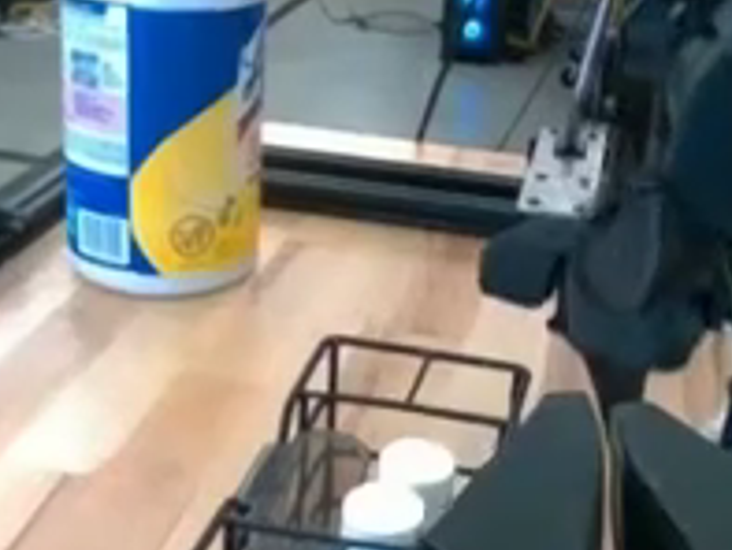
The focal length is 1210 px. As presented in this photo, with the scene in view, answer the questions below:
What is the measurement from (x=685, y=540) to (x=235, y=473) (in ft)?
1.23

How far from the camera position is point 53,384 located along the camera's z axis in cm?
48.7

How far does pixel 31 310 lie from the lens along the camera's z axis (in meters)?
0.53

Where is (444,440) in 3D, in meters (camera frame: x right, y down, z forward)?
(0.031, 0.063, 0.460)

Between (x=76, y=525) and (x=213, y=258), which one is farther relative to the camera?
(x=213, y=258)

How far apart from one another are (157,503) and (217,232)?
0.15 m

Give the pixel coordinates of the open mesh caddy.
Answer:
(354, 533)

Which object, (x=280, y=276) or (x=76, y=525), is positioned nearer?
(x=76, y=525)

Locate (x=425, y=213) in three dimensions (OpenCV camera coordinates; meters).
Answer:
(0.033, -0.033, 0.640)

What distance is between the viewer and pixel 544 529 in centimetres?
7.9

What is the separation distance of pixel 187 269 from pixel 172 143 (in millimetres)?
56

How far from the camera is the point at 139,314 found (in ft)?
1.76

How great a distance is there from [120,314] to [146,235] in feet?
0.12

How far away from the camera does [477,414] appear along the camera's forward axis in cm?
46.3

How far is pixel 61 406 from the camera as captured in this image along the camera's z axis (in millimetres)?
475

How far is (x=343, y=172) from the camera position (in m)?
0.67

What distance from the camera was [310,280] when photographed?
22.20 inches
